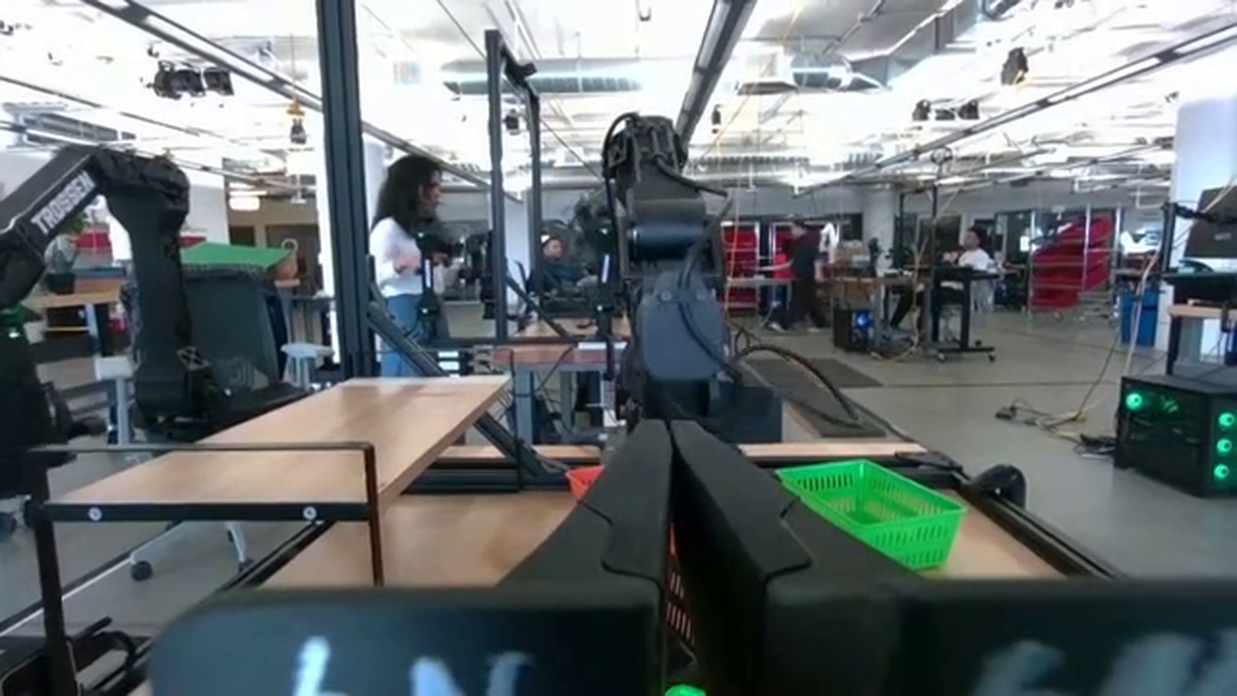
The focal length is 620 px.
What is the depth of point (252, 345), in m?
2.702
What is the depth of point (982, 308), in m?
5.938
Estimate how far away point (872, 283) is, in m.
5.611
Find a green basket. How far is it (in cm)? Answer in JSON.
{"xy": [909, 530], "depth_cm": 53.8}
